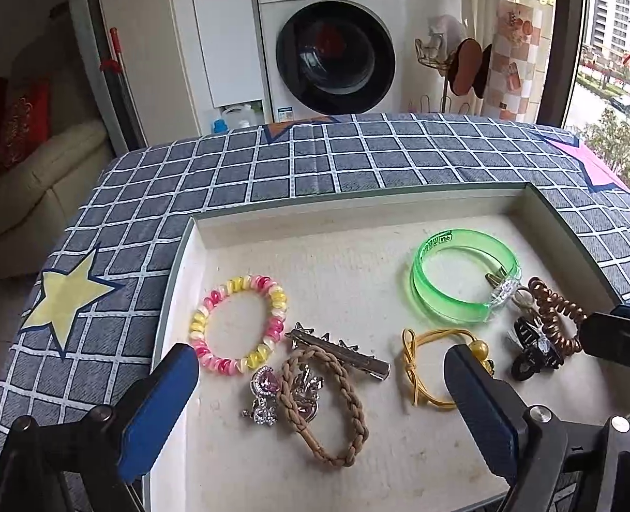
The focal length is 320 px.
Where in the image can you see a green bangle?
(464, 273)

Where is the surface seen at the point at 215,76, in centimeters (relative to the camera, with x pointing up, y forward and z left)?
(78.2, 119.3, 43.6)

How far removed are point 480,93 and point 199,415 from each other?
1.293 m

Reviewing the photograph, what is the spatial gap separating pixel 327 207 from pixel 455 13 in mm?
1448

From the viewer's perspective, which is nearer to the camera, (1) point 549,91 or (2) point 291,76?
(1) point 549,91

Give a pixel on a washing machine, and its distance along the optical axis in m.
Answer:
(332, 48), 1.046 m

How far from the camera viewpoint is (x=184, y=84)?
912 mm

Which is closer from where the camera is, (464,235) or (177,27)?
(464,235)

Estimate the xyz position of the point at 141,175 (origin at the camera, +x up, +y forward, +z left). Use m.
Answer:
(0.104, 0.363, 0.226)

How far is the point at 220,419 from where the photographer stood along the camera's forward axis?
0.510 ft

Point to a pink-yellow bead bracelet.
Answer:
(239, 322)

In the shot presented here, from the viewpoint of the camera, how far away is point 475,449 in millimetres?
129

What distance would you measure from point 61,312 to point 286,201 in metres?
0.226

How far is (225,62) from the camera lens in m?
1.148

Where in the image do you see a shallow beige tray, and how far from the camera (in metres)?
[332,234], 0.247 metres

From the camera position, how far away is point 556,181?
293mm

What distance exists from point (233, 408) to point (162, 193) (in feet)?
0.850

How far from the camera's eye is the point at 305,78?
1.174 m

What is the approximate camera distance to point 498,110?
0.888 m

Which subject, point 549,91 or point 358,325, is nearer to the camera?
point 358,325

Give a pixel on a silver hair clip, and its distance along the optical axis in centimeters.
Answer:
[338,353], 17.1 centimeters

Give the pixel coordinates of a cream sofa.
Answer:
(17, 193)

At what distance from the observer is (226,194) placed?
0.307m
